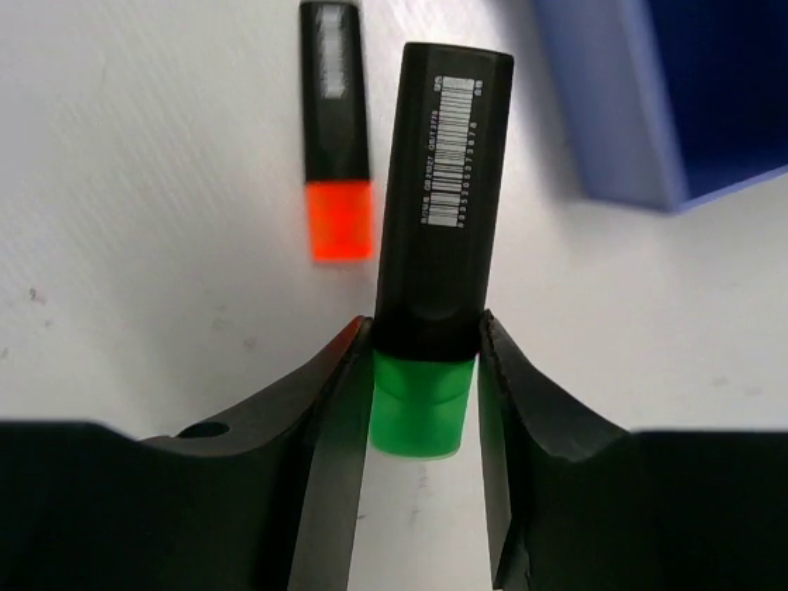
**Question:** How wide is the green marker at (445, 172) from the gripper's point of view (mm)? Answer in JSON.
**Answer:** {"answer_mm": 26}

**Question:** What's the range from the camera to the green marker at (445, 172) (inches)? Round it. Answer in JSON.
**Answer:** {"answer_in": 5}

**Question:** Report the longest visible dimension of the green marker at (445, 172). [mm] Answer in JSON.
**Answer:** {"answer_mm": 99}

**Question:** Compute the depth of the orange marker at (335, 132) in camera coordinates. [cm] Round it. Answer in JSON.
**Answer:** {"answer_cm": 22}

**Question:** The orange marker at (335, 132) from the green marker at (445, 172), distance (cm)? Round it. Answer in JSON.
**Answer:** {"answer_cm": 11}

